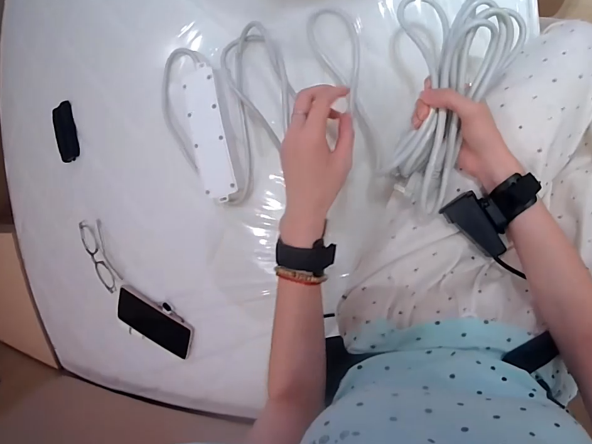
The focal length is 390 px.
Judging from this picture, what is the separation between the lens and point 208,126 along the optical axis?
19.80 inches

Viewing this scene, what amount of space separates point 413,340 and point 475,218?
139 mm

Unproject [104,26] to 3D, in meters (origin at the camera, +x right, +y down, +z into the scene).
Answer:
(-0.383, -0.339, 0.590)

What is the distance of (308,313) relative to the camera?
38.2 cm

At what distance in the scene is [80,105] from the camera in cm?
64.6

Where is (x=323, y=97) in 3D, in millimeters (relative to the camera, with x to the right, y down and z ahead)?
(23, -120, 361)

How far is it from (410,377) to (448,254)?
0.498 feet

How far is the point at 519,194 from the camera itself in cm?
32.1

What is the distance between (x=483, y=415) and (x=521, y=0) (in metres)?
0.472

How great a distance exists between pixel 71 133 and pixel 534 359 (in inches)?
32.44

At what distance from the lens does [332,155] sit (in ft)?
1.195

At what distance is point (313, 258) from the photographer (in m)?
0.378

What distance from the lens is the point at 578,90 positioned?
32.5 centimetres

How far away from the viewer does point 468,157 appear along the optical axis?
13.96 inches

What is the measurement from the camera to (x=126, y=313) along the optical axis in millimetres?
698

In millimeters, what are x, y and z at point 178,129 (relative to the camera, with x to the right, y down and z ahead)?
(-181, -131, 549)
